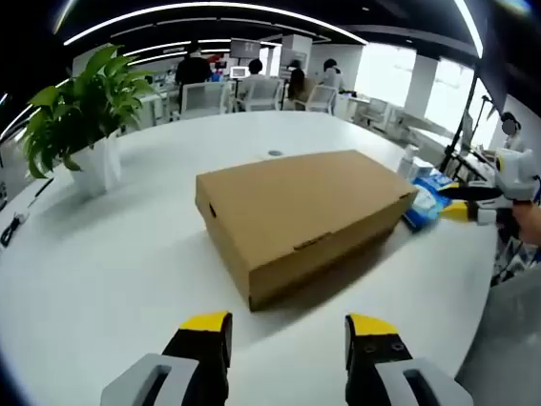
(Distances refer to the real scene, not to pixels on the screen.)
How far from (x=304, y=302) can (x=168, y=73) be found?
20.086ft

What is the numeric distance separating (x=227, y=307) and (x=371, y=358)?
0.583 ft

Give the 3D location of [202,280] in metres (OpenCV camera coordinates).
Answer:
(-0.084, 0.093, 0.224)

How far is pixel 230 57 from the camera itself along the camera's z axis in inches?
95.41

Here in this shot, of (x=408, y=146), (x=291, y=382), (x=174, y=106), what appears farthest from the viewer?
(x=174, y=106)

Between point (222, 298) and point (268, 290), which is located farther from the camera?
point (222, 298)

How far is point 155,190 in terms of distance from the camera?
0.375 metres

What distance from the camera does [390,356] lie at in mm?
51

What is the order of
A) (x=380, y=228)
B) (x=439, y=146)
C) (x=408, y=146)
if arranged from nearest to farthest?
1. (x=380, y=228)
2. (x=408, y=146)
3. (x=439, y=146)

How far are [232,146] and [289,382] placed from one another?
0.568 meters

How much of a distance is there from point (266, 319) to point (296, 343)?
0.136 feet

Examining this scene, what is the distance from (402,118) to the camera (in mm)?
3611

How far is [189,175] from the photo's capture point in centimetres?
42.5

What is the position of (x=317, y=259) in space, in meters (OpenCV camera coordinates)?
(0.045, 0.055, 0.188)

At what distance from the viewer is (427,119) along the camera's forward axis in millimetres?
3151

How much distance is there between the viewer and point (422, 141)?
68.02 inches

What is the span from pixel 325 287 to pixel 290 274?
0.254 feet

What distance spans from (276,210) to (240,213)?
0.034 meters

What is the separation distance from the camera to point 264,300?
0.631ft

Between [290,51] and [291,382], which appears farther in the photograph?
[290,51]

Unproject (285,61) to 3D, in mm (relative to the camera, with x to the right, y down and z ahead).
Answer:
(204, -2549, 2962)

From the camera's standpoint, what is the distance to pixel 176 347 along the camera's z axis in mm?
63

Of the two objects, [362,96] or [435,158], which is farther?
[362,96]
